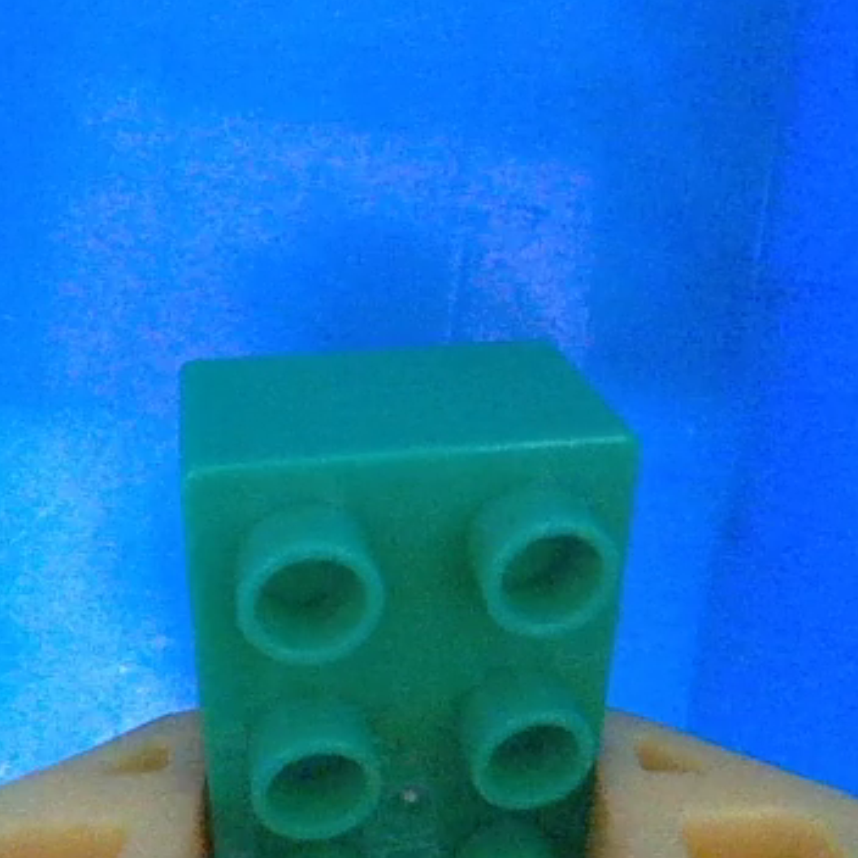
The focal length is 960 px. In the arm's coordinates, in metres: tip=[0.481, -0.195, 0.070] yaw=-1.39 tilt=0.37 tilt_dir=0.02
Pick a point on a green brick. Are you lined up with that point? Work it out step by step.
Green brick: pixel (408, 532)
Where the gripper would land: (395, 770)
Offset right in the image ≈ -0.001 m
Offset up in the image ≈ 0.030 m
Image right, in the arm's axes = (cos(yaw), sin(yaw)) = (cos(-1.39), sin(-1.39)) = (0.180, -0.984)
Image up, in the arm's axes = (-sin(yaw), cos(yaw)) = (0.984, 0.180)
Move = offset right · image right + offset up · image up = -0.001 · (0.180, -0.984) + 0.030 · (0.984, 0.180) = (0.029, 0.006) m
Target = tip + move = (0.481, -0.195) + (0.029, 0.006) = (0.510, -0.189) m
Distance to move = √(0.029² + 0.006²) = 0.030 m
Lined up (within 0.02 m)? 0.030 ≥ 0.02, so no
